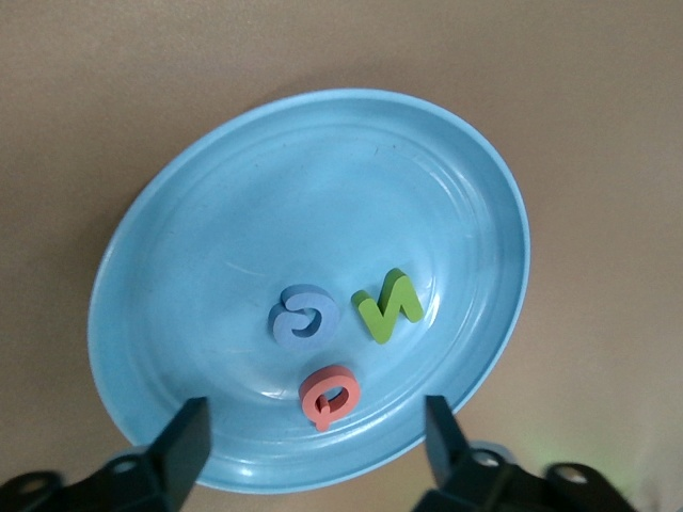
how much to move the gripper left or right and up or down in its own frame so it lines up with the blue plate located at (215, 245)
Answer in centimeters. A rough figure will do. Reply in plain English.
Shift 4 cm to the left and 6 cm up.

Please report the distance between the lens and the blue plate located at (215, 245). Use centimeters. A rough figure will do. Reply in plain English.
Its depth is about 17 cm.

